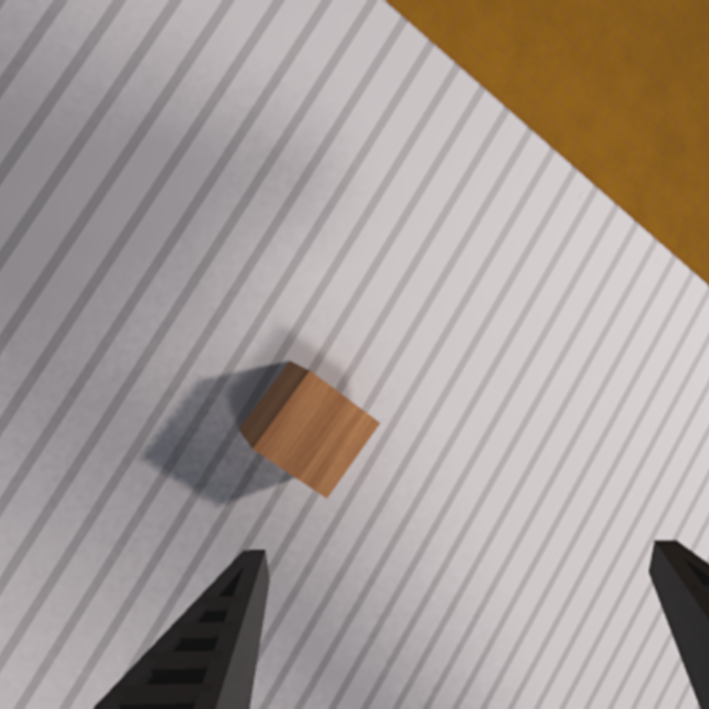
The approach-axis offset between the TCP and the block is 10.2 cm.
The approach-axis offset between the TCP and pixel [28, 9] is 15.0 cm.
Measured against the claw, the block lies left.
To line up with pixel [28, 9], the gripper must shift left.
